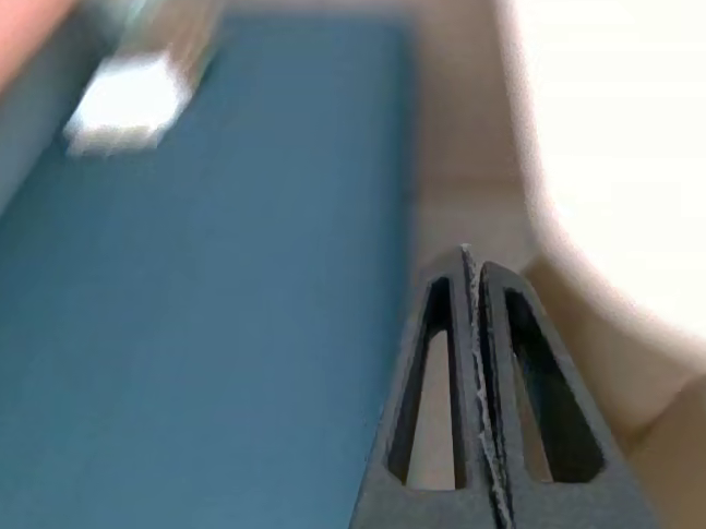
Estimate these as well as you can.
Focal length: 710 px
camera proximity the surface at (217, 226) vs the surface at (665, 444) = The surface at (217, 226)
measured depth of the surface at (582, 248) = 0.435 m
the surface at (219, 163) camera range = 1.013 m
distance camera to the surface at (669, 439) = 1.193 m
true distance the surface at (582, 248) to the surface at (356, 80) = 0.819 m
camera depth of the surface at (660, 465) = 1.155 m
